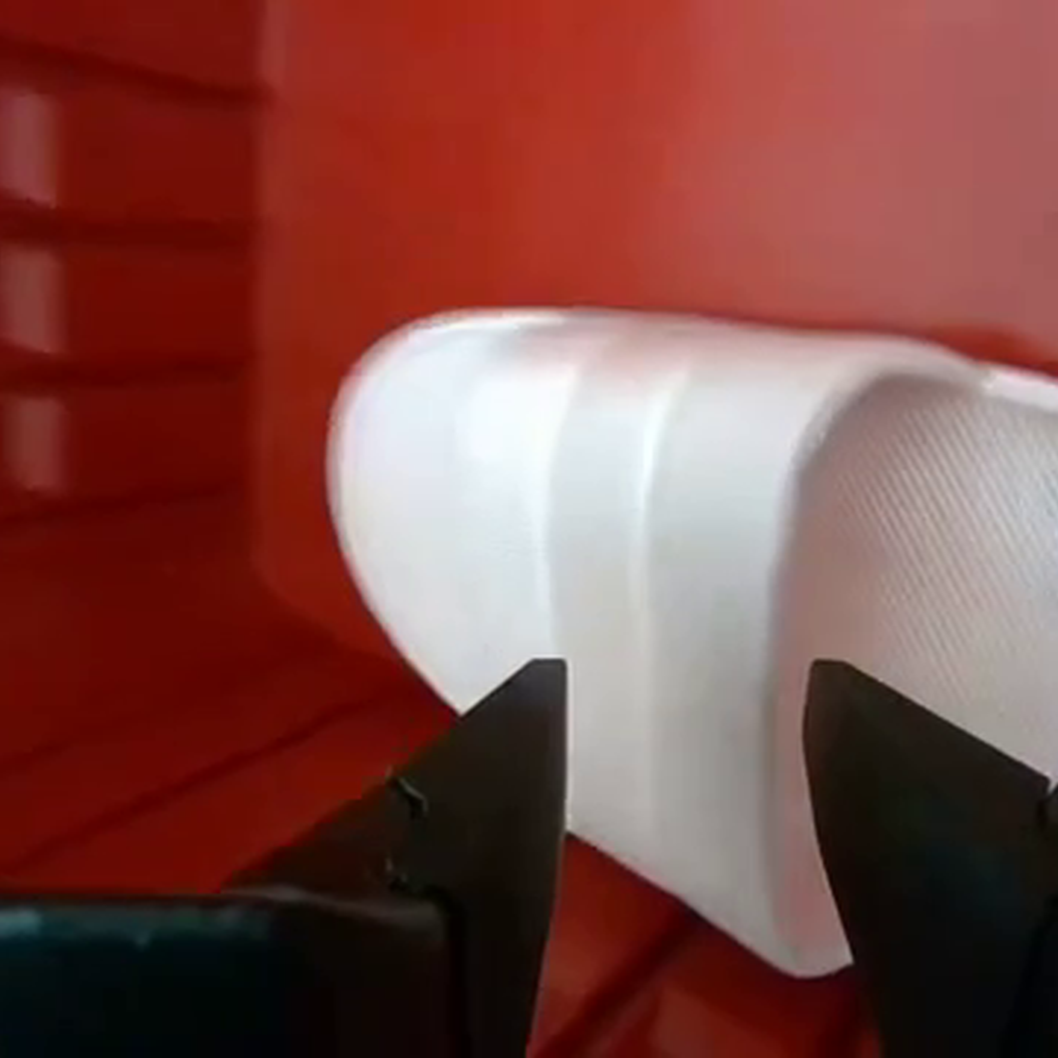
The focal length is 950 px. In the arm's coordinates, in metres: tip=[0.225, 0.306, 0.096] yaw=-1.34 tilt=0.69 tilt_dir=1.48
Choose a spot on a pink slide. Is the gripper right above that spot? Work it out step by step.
Pink slide: pixel (921, 636)
Going straight down, the gripper lands at: (910, 604)
Offset right in the picture ≈ 0.002 m
Offset up in the picture ≈ -0.007 m
Picture right, in the arm's axes = (cos(yaw), sin(yaw)) = (cos(-1.34), sin(-1.34)) = (0.229, -0.973)
Picture up, in the arm's axes = (-sin(yaw), cos(yaw)) = (0.973, 0.229)
Move = offset right * picture right + offset up * picture up = 0.002 * (0.229, -0.973) + (-0.007) * (0.973, 0.229) = (-0.006, -0.004) m
Goal = tip + move = (0.225, 0.306) + (-0.006, -0.004) = (0.219, 0.302) m
Length of the move = sqrt((-0.006)^2 + (-0.004)^2) = 0.007 m
Lined up (within 0.02 m)? 0.007 < 0.02, so yes
